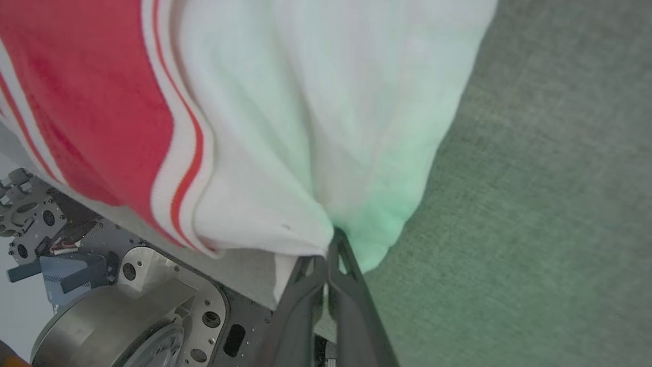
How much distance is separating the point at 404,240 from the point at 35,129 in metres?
0.155

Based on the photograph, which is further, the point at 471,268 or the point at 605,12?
the point at 471,268

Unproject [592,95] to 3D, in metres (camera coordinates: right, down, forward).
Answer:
(0.071, -0.024, 0.074)

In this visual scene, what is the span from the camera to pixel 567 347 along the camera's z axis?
0.326 ft

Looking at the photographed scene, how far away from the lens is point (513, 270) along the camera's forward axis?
93 mm

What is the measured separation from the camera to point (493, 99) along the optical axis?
3.13 inches

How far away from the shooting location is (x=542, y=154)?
0.081 meters

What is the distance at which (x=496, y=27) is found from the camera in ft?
0.246

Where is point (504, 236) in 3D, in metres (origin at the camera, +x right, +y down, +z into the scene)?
(0.057, 0.017, 0.090)

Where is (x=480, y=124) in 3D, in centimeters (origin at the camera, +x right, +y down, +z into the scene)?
(4.5, -1.7, 8.2)

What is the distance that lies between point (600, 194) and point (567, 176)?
11 mm

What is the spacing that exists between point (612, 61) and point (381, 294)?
3.91 inches

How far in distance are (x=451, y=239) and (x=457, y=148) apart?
3.1 centimetres

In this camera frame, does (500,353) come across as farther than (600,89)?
Yes

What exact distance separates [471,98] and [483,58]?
0.011 m

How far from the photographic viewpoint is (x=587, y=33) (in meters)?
0.070

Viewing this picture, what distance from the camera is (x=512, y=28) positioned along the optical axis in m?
0.074

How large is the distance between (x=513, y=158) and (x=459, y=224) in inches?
1.01

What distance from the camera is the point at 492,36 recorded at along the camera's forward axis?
2.98 inches

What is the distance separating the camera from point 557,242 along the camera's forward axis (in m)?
0.087

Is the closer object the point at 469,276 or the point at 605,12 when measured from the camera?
the point at 605,12
